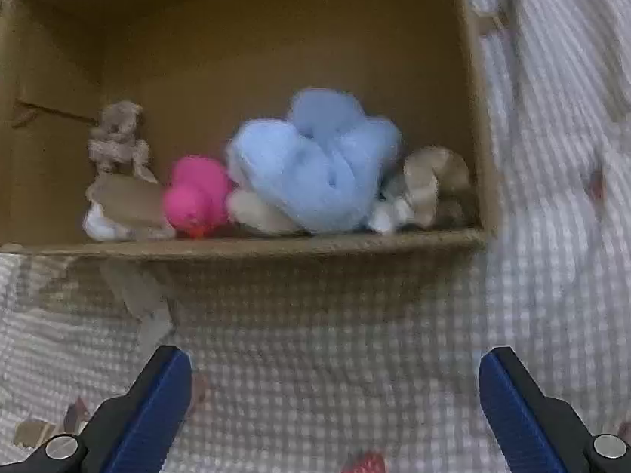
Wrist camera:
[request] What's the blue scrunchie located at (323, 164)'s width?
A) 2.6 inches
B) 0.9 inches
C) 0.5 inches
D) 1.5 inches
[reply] A
